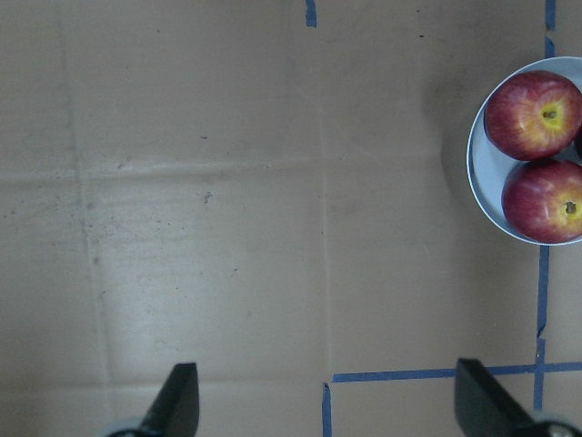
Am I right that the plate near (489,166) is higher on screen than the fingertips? Yes.
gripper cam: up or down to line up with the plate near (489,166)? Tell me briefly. Should be up.
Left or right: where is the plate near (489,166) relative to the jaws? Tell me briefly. My answer: right.
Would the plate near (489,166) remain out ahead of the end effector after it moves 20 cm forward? yes
